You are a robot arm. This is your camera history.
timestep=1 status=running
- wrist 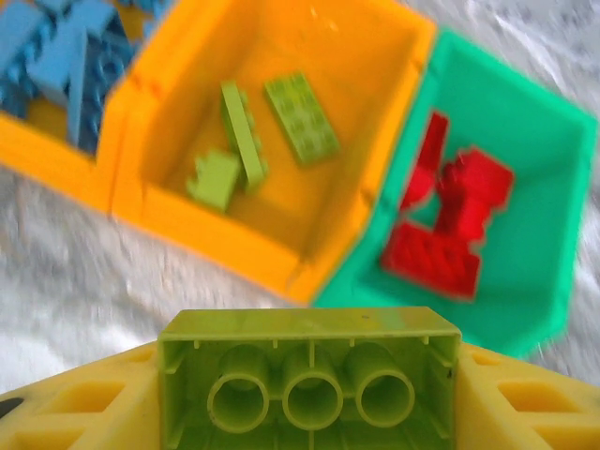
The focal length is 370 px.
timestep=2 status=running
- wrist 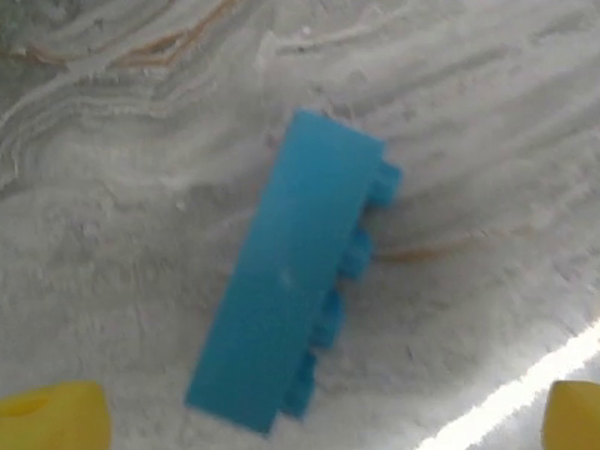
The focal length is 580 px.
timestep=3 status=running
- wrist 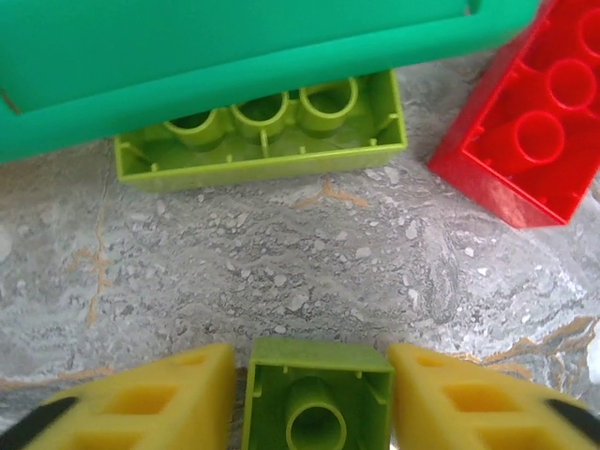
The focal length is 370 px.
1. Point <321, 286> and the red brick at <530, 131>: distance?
6.5 cm.
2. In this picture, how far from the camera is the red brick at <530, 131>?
8.9 cm.
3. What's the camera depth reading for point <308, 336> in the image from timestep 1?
7.4 cm.
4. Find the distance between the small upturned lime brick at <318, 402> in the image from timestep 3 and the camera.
7.8 cm.
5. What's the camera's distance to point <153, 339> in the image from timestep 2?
15.0 cm.
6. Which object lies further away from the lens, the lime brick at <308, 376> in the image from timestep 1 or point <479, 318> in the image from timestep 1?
Point <479, 318> in the image from timestep 1.
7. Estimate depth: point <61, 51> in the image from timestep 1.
20.7 cm.
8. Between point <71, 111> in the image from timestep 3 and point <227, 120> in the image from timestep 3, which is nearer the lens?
Point <71, 111> in the image from timestep 3.
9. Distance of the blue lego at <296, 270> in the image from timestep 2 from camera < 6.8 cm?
No.
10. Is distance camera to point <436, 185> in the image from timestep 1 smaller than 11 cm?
No.
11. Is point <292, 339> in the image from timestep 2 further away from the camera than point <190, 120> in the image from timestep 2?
No.
